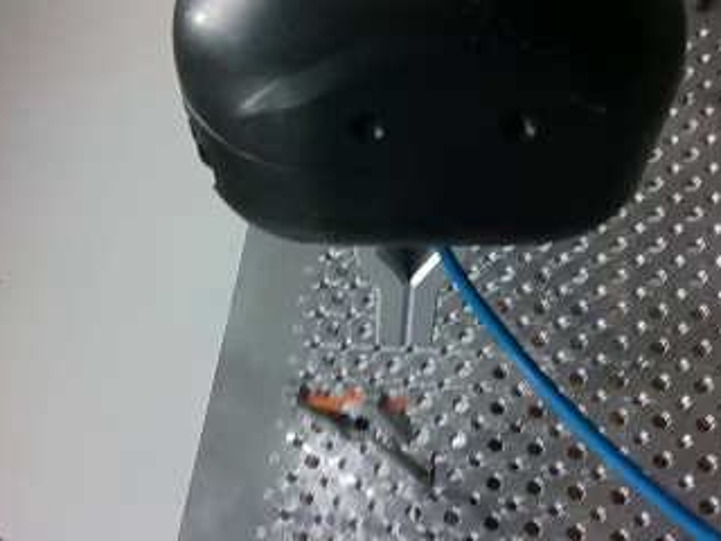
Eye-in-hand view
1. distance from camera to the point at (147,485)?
16.1 inches
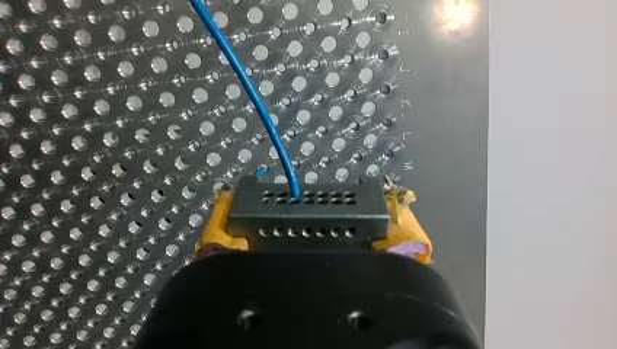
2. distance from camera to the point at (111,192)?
11.5 inches
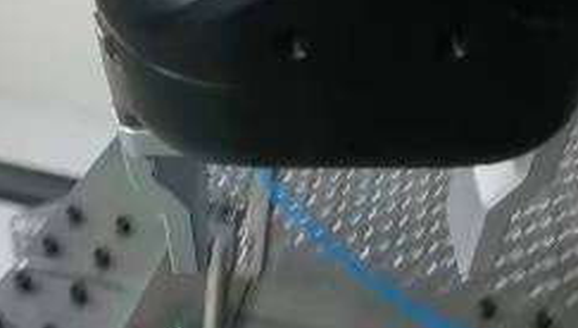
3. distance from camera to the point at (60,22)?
65.4 inches
